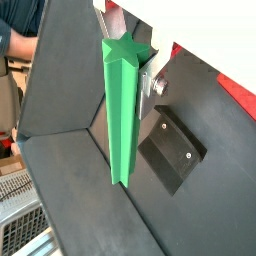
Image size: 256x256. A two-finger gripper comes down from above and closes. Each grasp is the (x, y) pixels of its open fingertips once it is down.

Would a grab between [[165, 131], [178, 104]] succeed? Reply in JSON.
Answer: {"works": true}

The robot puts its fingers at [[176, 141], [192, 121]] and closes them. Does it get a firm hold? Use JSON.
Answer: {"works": true}

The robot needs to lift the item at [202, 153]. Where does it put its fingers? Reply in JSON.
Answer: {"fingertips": [[178, 135], [186, 122]]}

